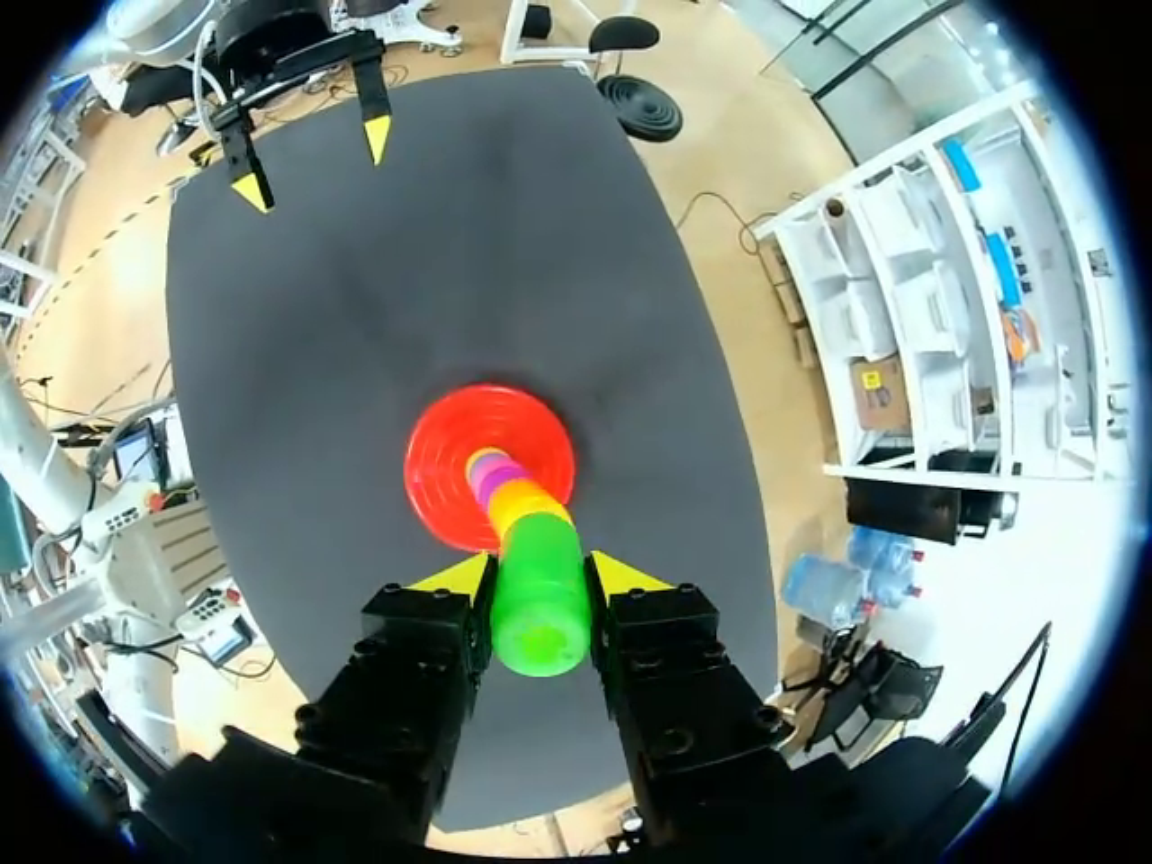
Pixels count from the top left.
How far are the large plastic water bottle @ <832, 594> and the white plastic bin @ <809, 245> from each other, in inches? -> 55.0 in.
